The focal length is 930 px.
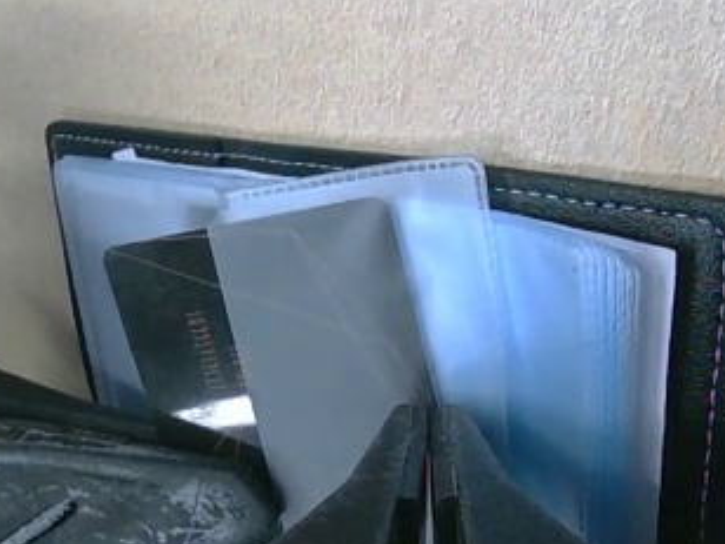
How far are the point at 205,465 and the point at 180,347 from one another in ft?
0.078

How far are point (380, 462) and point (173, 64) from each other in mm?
99

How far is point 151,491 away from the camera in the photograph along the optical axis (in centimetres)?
16.4

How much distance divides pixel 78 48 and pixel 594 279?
12.8 centimetres

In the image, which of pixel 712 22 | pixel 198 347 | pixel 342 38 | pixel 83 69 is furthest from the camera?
pixel 83 69

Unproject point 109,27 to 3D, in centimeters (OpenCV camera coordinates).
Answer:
(-5.0, -4.8, 19.1)

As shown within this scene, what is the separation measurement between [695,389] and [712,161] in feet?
0.095

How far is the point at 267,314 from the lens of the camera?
15.9 cm

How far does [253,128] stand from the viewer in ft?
0.558

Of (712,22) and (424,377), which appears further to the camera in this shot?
(424,377)

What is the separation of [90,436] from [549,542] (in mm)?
106

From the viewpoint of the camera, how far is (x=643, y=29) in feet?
0.374

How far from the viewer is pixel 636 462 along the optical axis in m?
0.123

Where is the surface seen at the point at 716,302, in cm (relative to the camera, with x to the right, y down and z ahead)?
(4.4, 0.4, 11.1)

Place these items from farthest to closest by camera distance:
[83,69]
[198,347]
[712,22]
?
[83,69], [198,347], [712,22]

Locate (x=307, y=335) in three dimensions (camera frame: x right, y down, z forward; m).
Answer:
(-0.009, 0.011, 0.156)

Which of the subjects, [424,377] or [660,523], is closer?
[660,523]

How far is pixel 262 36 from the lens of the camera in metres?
0.161

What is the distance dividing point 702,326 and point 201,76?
105 mm

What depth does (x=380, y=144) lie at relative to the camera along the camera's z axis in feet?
0.492

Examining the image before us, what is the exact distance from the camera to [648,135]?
0.117m

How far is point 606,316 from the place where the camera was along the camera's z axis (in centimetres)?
12.1

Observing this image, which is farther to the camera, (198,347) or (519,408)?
(198,347)
